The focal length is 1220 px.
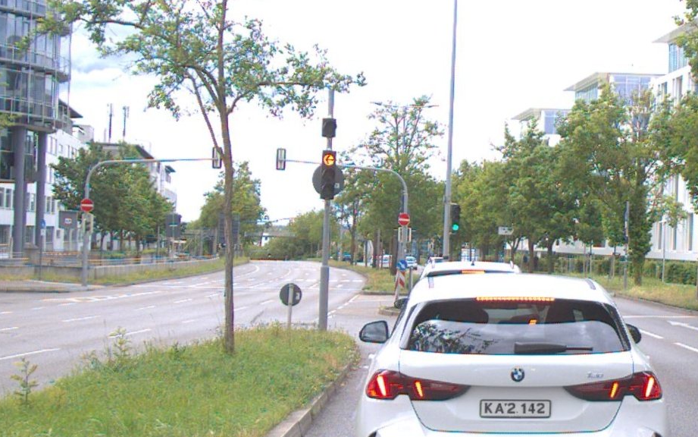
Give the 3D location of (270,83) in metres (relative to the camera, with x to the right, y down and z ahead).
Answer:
(-0.89, -1.48, 14.52)

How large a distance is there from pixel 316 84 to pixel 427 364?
9812 millimetres

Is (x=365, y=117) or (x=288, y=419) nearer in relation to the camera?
(x=288, y=419)

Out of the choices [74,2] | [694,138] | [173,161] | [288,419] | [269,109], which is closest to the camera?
[288,419]

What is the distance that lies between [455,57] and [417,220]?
1037 inches

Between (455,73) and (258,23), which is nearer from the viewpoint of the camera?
(258,23)

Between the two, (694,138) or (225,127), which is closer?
(225,127)

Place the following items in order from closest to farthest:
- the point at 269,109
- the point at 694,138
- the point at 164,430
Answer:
the point at 164,430 → the point at 269,109 → the point at 694,138

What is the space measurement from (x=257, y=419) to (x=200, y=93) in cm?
684

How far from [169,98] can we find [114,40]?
2831mm

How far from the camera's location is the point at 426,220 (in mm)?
66305

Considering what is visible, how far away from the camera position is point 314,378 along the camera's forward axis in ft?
45.5

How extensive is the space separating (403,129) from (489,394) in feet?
235

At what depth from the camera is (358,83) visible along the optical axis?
1591 cm

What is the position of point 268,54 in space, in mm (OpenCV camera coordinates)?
(-989, -1946, 15630)

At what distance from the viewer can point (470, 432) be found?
642cm

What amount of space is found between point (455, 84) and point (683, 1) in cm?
933

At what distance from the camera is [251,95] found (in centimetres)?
1529

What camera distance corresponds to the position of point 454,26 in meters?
39.0

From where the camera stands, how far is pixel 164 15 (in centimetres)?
1493

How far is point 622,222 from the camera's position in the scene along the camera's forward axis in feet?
210

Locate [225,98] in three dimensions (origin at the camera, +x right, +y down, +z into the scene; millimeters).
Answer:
(-1546, -1448, 15920)

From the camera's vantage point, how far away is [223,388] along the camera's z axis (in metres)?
12.9
